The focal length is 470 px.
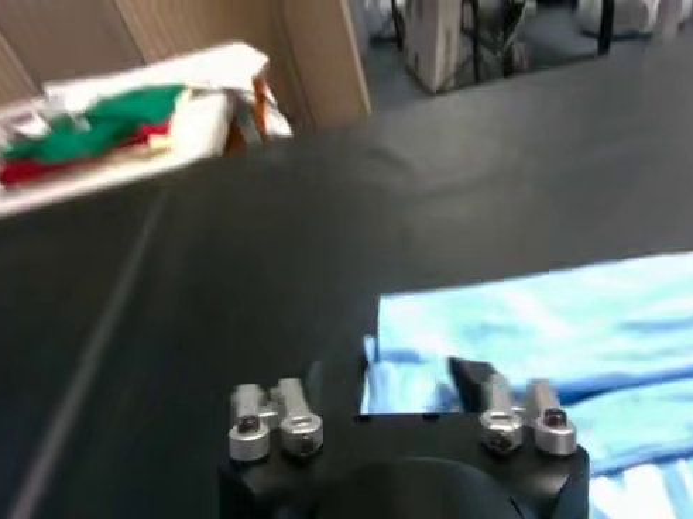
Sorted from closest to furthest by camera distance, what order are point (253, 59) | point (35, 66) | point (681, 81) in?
point (681, 81) < point (253, 59) < point (35, 66)

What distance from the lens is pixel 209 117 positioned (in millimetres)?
696

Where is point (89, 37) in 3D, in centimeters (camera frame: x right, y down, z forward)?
(-81.5, -70.6, 150.3)

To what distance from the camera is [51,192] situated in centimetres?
60.1

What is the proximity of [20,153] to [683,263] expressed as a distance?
0.736m

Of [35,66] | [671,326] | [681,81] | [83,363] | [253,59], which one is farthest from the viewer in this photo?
[35,66]

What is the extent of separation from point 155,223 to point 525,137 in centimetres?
36.9

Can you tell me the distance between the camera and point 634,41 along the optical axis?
7.876 ft

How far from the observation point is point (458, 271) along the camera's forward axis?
31.8cm

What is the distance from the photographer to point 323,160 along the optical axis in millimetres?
485

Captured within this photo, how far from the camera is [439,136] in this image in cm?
46.5

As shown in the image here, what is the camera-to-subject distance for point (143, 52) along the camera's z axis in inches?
58.53

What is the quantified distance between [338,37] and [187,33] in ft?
1.744

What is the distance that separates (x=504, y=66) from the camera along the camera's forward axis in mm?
2129

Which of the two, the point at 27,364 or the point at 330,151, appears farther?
the point at 330,151

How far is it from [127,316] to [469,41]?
95.06 inches

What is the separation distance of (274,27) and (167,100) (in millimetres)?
1174

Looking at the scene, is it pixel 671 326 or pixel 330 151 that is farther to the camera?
pixel 330 151

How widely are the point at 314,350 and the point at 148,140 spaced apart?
1.452ft

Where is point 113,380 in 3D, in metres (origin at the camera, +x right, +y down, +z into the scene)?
(-0.158, 0.082, 0.322)

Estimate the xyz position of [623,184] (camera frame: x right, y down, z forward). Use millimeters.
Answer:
(212, -58, 343)

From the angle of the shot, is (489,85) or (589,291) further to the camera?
(489,85)

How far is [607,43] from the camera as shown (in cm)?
212.6
